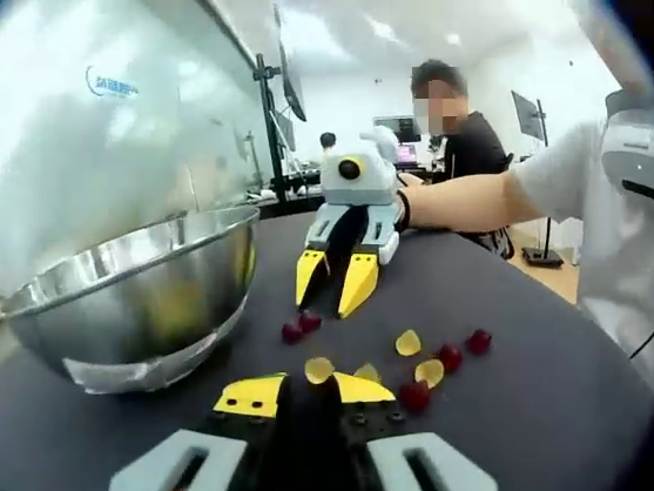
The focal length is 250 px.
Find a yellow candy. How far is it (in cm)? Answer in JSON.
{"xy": [319, 369], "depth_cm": 13.5}
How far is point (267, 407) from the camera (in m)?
0.08
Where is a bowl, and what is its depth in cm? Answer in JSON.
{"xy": [136, 294], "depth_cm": 7.3}
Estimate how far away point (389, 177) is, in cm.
23.0
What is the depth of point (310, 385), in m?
0.13
